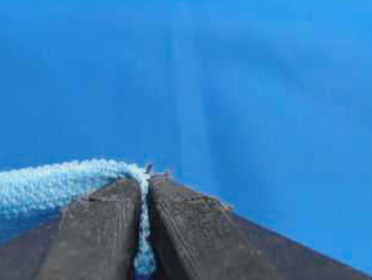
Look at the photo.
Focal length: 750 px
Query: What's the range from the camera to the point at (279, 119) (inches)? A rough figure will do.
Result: 11 inches
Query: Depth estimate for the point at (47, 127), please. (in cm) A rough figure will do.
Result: 27 centimeters
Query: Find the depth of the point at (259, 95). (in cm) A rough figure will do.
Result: 29 centimeters
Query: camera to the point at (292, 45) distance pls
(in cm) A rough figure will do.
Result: 31 centimeters
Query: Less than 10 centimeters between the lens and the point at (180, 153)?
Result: No
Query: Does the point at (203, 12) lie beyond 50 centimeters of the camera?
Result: No
